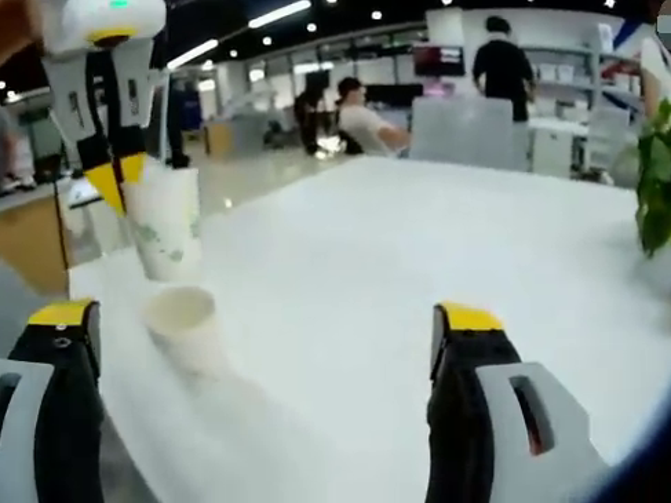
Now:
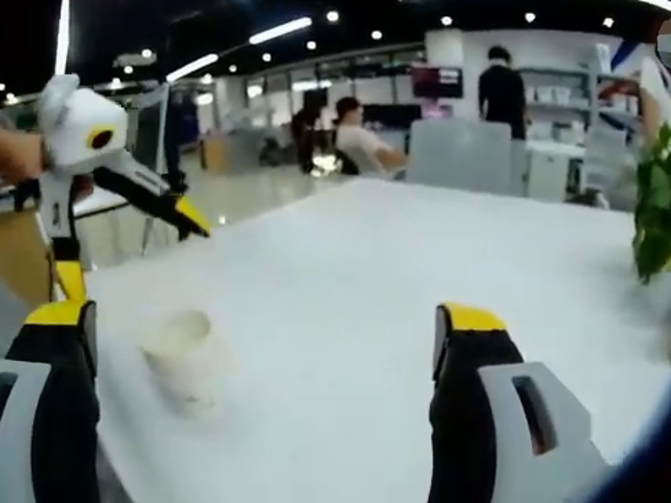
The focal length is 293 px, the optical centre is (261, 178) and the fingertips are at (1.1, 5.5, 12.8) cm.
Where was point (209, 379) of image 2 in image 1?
[213, 357]
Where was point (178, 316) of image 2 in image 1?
[183, 294]
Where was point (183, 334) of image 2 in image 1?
[188, 312]
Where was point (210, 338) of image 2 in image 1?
[214, 317]
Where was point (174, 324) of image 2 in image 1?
[179, 302]
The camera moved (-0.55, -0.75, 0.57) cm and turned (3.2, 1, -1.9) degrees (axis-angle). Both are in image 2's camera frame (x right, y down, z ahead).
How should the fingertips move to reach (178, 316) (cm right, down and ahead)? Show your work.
Same point in image 1: (183, 294)
Lens distortion: too large to triangulate
Depth ≈ 25.9 cm
Right of the camera ≈ -8.2 cm
Down from the camera ≈ 13.7 cm
Offset = (right, down, depth) - fingertips = (-8.2, 13.7, 25.9) - (1.1, 5.5, 12.8) = (-9.3, 8.2, 13.1) cm
Is that point where the fingertips would close? no
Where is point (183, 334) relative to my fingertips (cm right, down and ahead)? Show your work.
Same point in image 1: (188, 312)
Lens distortion: too large to triangulate
Depth ≈ 23.2 cm
Right of the camera ≈ -7.0 cm
Down from the camera ≈ 14.2 cm
Offset = (right, down, depth) - fingertips = (-7.0, 14.2, 23.2) - (1.1, 5.5, 12.8) = (-8.1, 8.7, 10.4) cm
Is that point where the fingertips would close? no
